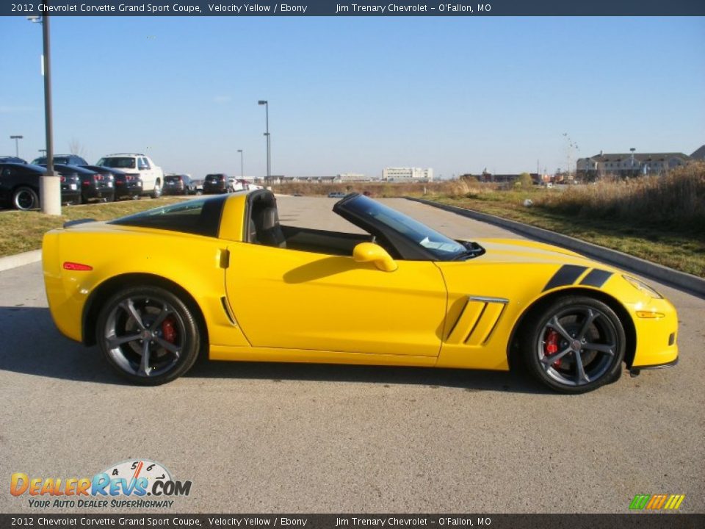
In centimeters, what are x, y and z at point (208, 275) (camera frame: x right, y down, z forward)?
(-93, 7, 407)

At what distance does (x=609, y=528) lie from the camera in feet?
8.56

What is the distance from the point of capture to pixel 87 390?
13.5 feet

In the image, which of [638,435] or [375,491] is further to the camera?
[638,435]

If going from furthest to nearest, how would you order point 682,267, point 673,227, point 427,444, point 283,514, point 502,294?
point 673,227 > point 682,267 > point 502,294 > point 427,444 > point 283,514

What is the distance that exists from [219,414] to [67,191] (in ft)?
50.7

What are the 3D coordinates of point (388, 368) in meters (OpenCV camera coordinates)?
(0.27, 0.76, 4.61)

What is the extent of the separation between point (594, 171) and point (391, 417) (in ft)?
121

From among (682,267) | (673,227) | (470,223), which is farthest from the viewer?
(470,223)

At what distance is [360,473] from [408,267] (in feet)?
4.76

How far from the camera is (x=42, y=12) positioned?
43.0 ft

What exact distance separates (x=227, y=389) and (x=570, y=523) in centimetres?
230

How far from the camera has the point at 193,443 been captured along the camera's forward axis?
3334mm

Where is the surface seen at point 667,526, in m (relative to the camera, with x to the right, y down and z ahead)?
(1.33, 1.10, 2.65)

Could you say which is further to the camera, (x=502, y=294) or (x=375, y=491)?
(x=502, y=294)

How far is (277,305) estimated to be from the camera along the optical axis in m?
4.03

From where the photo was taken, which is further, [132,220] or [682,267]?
[682,267]

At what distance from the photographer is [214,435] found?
3.44m

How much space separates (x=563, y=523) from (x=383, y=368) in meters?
2.10

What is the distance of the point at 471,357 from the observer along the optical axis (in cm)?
403

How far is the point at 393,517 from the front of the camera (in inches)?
105

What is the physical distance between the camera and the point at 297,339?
4.06m

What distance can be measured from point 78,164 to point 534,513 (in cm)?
2645
